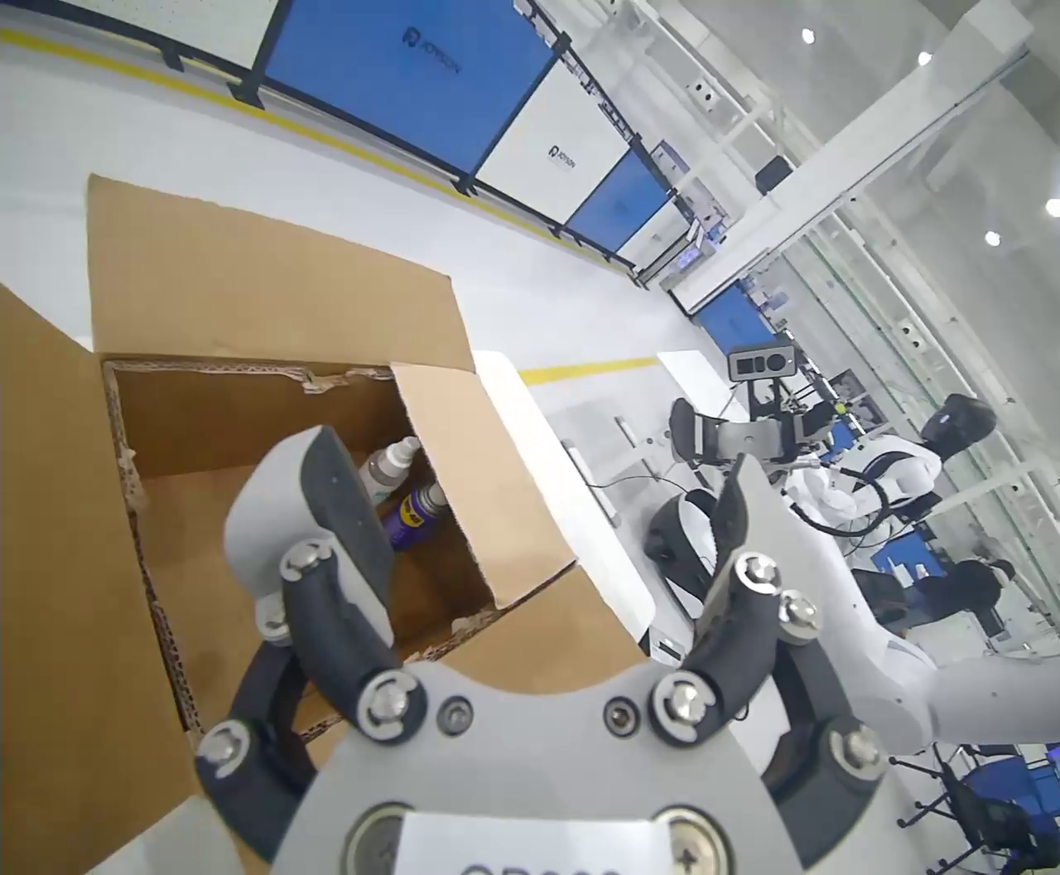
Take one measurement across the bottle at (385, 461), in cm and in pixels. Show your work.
Actual size ≈ 3.7 cm
Edge pixels: (376, 451), (403, 481)
Size in pixels = √((403 − 376)² + (481 − 451)²) = 40 px
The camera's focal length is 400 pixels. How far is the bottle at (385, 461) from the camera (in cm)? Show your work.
Distance = focal length × actual size ÷ size in pixels = 400 × 3.7 ÷ 40 = 37.0 cm
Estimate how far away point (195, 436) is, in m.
0.29
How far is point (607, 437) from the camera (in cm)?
240.2
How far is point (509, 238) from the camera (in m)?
3.06
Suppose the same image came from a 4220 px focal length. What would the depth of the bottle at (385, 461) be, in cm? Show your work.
Distance = focal length × actual size ÷ size in pixels = 4220 × 3.7 ÷ 40 = 390.4 cm
